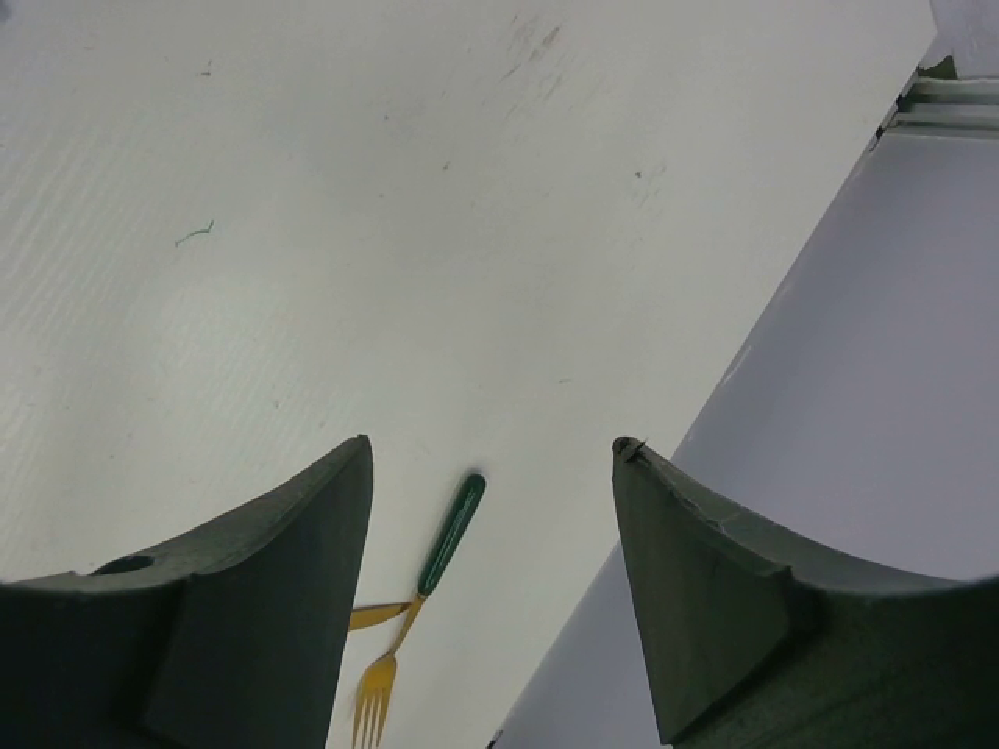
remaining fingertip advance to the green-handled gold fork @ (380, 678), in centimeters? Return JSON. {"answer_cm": 1.3}
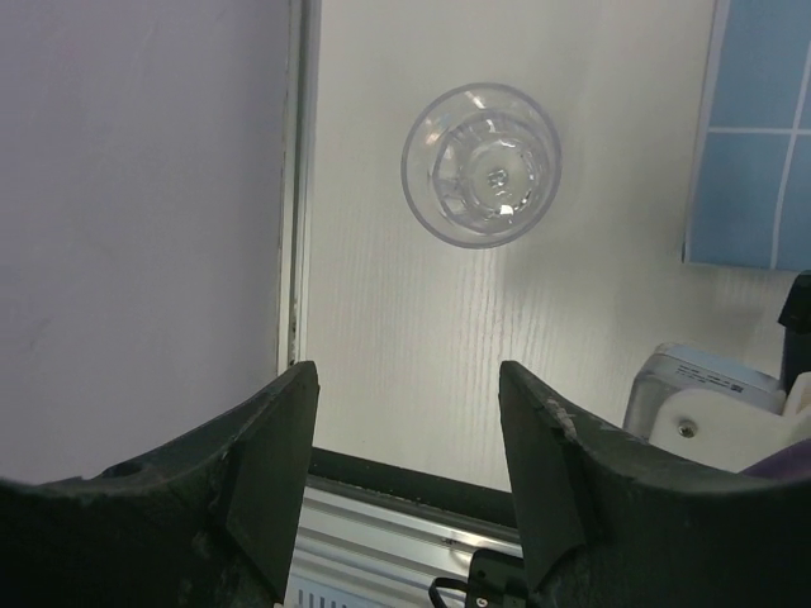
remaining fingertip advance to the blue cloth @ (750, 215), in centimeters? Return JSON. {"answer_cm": 14.7}
